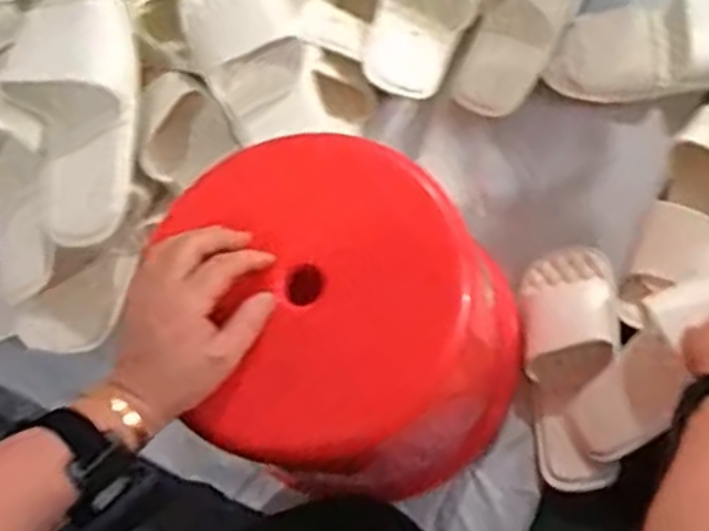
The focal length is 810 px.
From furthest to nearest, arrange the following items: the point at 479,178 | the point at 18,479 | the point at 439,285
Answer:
the point at 479,178, the point at 439,285, the point at 18,479

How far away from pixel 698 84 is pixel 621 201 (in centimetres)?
14.9

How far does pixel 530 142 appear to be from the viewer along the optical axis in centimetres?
84.9

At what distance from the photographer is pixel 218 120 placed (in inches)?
33.07

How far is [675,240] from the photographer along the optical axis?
2.423 ft

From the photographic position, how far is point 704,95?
0.811 meters

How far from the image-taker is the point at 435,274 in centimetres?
59.1

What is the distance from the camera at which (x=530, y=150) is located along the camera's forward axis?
844mm

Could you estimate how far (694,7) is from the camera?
0.800 metres

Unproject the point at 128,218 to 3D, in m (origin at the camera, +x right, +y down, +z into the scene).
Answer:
(-0.209, -0.046, 0.851)

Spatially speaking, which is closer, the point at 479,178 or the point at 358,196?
the point at 358,196

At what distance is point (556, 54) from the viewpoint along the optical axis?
85.5 cm

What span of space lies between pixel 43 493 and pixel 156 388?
0.087 m

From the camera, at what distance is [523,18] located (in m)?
0.853

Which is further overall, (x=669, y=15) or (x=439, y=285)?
(x=669, y=15)

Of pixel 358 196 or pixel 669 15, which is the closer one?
pixel 358 196

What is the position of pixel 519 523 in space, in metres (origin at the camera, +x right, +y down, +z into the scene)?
(0.159, 0.246, 0.758)

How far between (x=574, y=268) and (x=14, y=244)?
0.544 m

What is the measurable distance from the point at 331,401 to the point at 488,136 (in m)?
0.392

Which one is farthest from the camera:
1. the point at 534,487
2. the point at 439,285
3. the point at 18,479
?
the point at 534,487

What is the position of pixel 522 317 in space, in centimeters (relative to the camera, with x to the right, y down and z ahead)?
(16.5, 5.1, 77.6)

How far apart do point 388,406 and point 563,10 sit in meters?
0.506

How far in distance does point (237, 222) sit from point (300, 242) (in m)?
0.052
